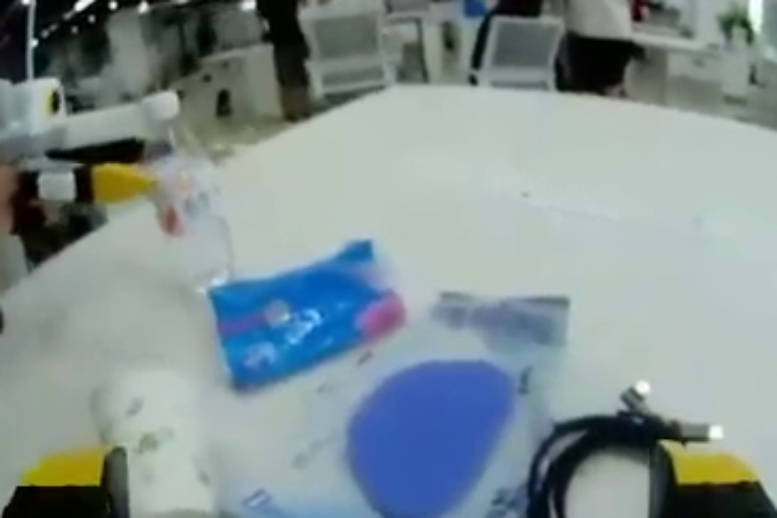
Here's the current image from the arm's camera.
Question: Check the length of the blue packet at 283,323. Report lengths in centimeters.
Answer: 12.6 cm.

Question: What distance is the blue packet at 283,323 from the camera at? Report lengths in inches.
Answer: 11.9 in.

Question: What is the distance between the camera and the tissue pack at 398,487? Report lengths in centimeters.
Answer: 19.3 cm.

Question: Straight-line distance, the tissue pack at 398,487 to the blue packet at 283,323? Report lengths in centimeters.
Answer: 14.8 cm.

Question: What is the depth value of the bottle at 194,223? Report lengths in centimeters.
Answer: 34.5 cm.

